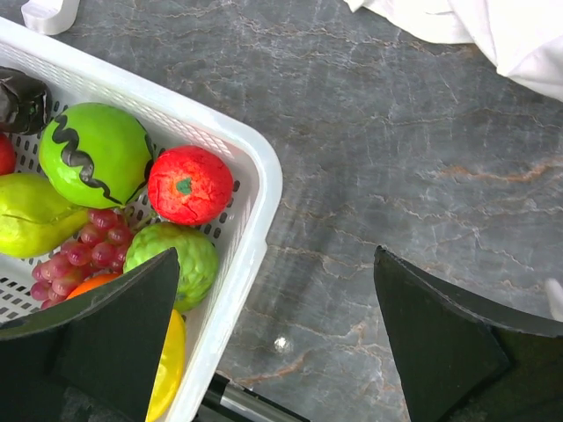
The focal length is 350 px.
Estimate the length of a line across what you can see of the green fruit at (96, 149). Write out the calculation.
Actual span ~ 7.7 cm
Edge pixels: (80, 204), (110, 106)
Span in the image = sqrt((110 - 80)**2 + (204 - 106)**2) = 102 px
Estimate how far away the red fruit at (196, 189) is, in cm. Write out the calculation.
Actual span ~ 6.1 cm
Edge pixels: (152, 167), (226, 204)
Span in the image = sqrt((226 - 152)**2 + (204 - 167)**2) = 83 px
Depth = focal length * actual span / span in the image = 350 * 6.1 / 83 = 25.7 cm
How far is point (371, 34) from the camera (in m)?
0.282
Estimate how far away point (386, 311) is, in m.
0.134
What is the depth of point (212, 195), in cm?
25.6
